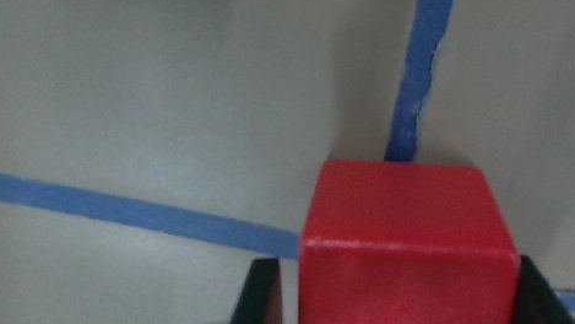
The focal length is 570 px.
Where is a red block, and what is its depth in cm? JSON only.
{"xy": [411, 258], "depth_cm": 12.5}
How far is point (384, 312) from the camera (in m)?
0.129
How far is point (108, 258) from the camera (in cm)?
18.9
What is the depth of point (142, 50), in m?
0.171
